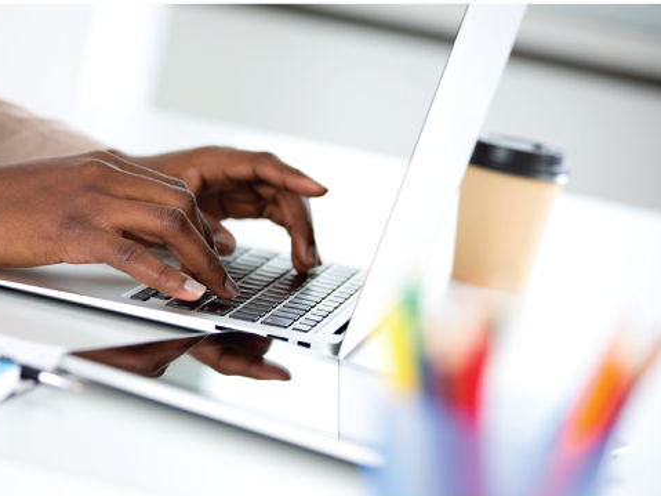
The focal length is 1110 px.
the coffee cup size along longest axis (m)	0.11
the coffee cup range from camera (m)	0.80
